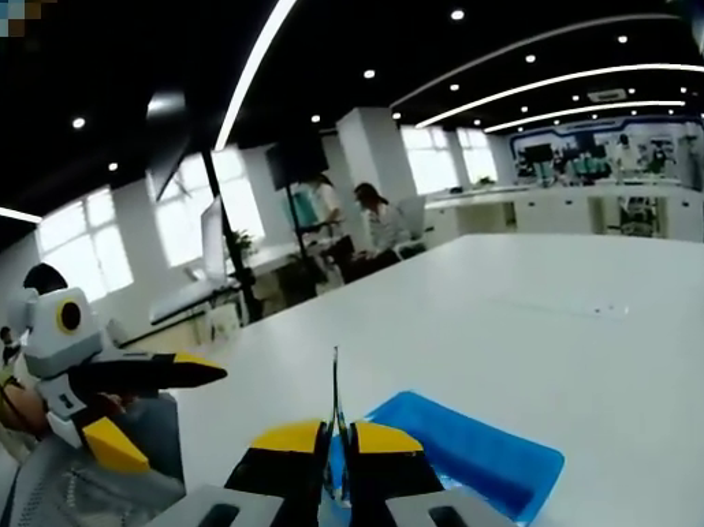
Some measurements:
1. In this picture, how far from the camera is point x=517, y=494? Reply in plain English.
Its depth is about 0.5 ft.
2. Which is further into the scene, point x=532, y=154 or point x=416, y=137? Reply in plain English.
Point x=416, y=137 is the farther one.
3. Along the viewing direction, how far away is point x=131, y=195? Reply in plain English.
It's roughly 10.5 ft from the lens.
